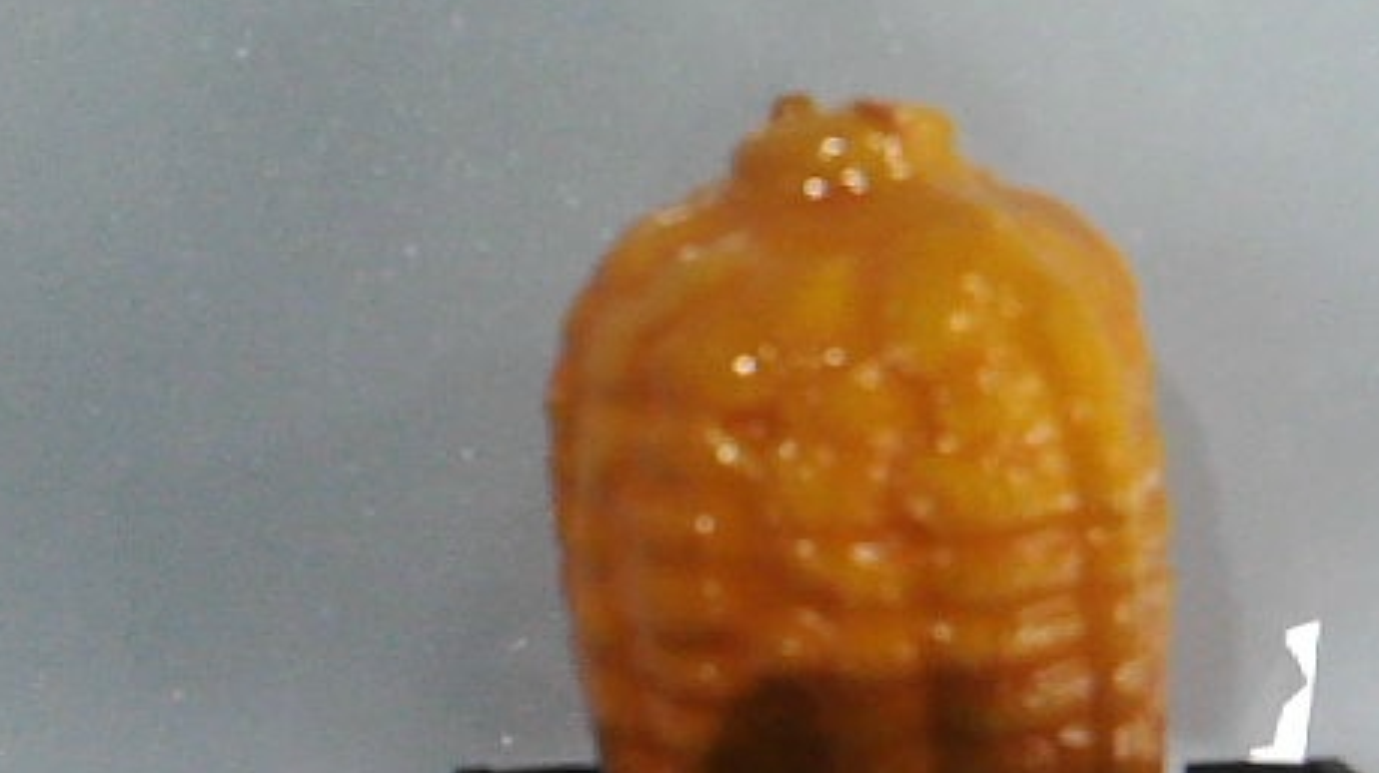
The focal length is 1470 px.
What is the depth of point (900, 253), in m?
0.09
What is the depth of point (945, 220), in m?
0.09
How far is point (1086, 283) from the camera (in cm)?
9.5
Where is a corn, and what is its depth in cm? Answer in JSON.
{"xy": [861, 471], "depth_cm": 8.8}
